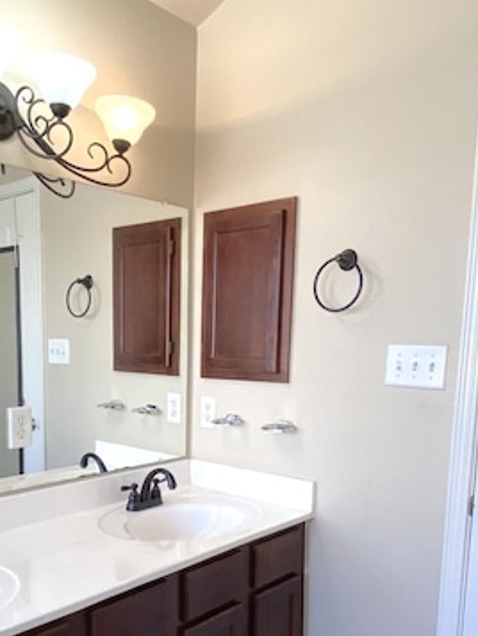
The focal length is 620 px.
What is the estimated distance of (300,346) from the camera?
204cm

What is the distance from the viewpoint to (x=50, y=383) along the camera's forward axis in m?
1.95

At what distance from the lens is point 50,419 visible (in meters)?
1.94

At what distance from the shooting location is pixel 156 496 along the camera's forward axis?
2025 millimetres

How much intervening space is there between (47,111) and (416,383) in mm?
1300

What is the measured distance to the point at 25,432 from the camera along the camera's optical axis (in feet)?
6.10

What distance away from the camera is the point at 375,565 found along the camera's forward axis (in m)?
1.85

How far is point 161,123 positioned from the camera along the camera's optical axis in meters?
2.23

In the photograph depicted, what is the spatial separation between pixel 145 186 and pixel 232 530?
1173 millimetres

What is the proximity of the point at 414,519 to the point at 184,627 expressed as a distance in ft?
2.41

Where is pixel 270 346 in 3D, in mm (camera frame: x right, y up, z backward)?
(94, -115, -2092)

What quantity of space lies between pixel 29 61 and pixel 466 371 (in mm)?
1458

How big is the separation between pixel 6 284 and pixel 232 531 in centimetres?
100

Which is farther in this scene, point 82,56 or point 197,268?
point 197,268

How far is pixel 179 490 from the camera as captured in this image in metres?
2.19

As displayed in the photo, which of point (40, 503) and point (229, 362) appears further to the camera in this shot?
point (229, 362)

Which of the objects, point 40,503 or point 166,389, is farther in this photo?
point 166,389

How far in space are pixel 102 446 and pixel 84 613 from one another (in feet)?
2.70

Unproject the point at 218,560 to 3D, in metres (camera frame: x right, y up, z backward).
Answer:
(-0.06, -0.69, -1.66)

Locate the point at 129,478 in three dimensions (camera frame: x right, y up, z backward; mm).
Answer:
(-388, -573, -2091)

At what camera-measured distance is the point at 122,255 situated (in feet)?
7.18
